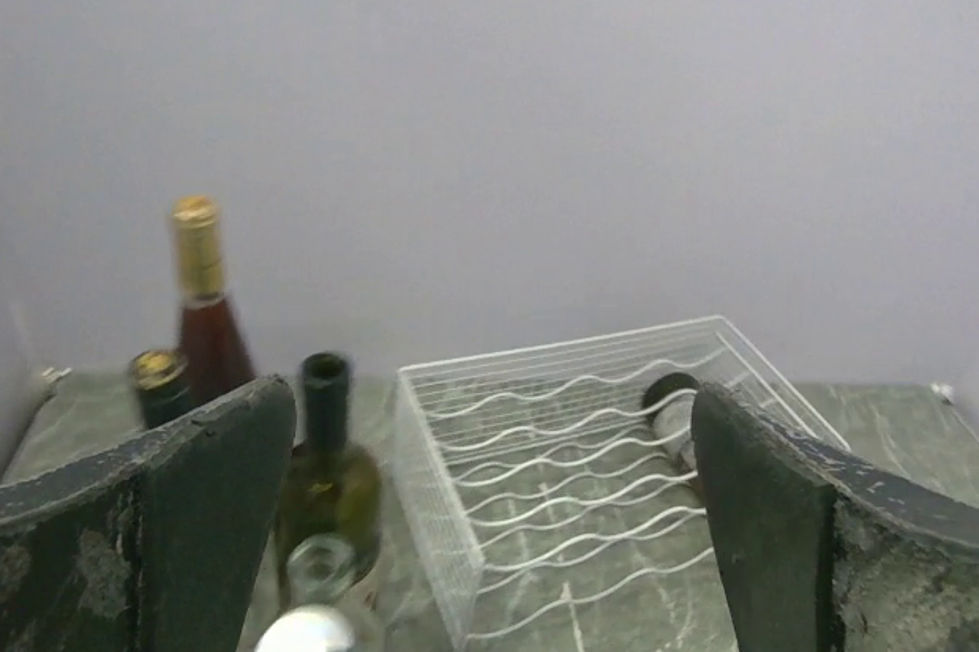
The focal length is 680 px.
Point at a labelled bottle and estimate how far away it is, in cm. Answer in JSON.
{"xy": [212, 343], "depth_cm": 48.0}
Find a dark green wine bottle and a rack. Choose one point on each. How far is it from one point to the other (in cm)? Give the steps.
Dark green wine bottle: pixel (155, 368), depth: about 38.2 cm
Rack: pixel (537, 477), depth: about 71.7 cm
Gap in the image plane: about 26.6 cm
Depth gap = 71.7 - 38.2 = 33.5 cm
Straight-line distance = sqrt(gap in the image plane^2 + depth gap^2) = sqrt(26.6^2 + 33.5^2) = 42.8 cm
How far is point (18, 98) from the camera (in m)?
0.57
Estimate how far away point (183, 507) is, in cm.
9.9
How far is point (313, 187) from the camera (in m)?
0.66
